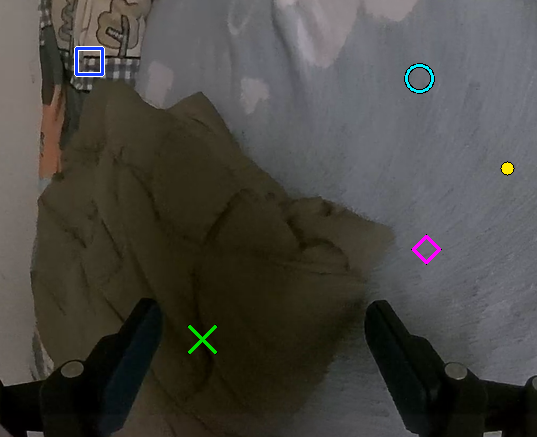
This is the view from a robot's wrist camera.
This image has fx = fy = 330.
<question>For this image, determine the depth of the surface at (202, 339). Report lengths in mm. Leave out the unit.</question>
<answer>152</answer>
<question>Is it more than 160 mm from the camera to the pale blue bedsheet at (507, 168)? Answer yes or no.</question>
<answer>No.</answer>
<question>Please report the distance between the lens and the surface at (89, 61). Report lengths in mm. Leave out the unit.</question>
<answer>411</answer>
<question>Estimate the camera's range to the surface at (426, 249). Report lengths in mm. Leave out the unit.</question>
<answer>122</answer>
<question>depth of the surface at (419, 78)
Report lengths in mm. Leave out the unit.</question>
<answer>124</answer>
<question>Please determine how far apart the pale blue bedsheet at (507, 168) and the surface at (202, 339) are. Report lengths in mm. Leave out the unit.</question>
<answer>155</answer>
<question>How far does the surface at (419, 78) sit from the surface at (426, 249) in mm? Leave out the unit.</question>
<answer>75</answer>
